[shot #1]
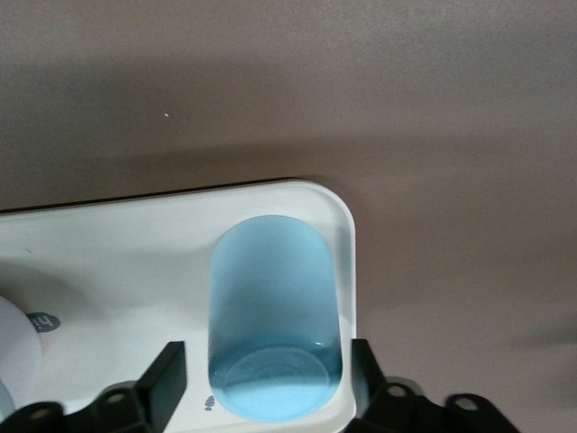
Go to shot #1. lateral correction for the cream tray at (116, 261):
left: 4 inches
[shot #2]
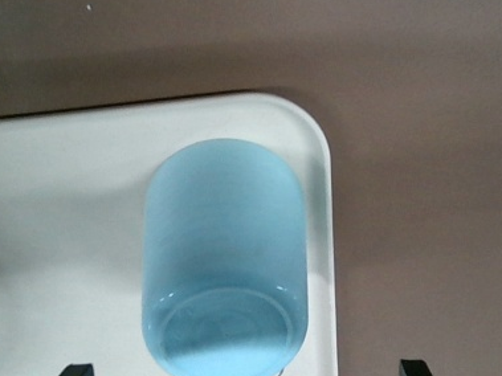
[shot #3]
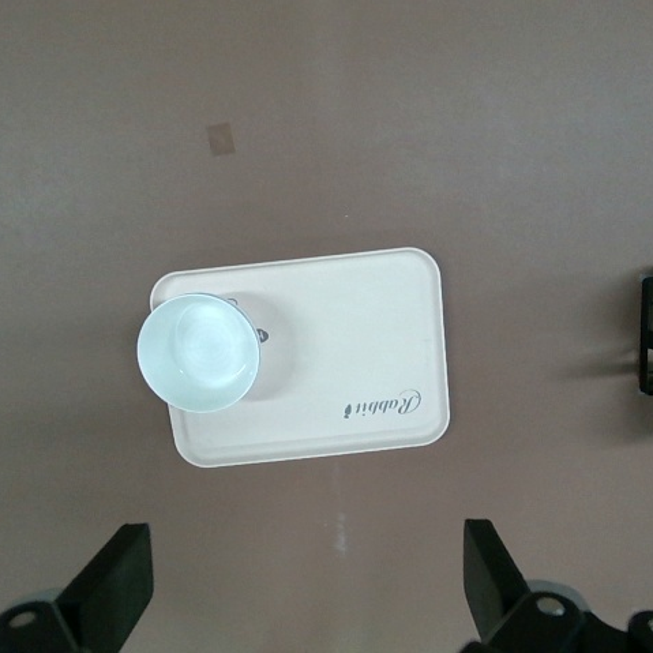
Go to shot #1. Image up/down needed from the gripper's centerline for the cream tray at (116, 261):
up
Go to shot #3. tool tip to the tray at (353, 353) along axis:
16 inches
